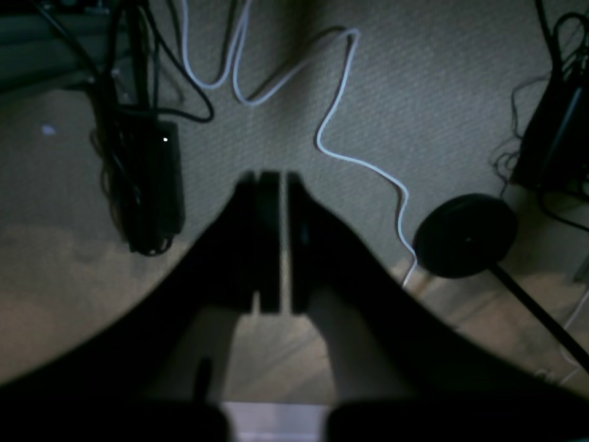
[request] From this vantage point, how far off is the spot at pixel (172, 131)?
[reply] 11 inches
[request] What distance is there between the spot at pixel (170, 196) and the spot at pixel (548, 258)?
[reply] 16 inches
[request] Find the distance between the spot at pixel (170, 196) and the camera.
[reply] 11 inches
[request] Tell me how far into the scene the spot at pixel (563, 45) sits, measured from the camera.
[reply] 11 inches
